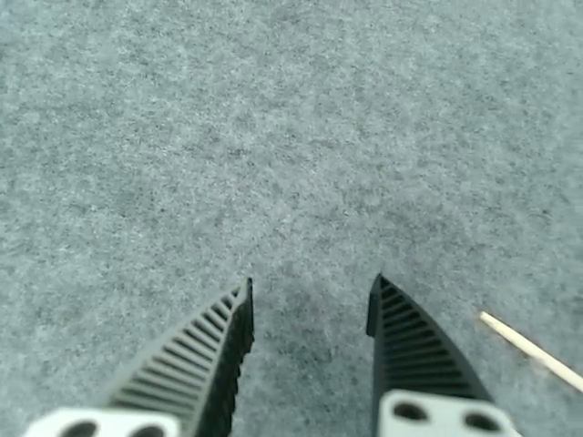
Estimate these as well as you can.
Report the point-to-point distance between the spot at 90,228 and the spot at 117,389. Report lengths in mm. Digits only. 102
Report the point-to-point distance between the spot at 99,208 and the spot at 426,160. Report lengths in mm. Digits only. 156
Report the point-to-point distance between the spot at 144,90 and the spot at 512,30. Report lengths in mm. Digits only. 220
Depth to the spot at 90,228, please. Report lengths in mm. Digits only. 170
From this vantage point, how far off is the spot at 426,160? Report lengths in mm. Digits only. 209
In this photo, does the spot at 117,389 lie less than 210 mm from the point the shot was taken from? Yes.
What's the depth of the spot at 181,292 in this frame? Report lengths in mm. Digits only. 167
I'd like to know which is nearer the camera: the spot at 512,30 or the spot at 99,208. spot at 99,208
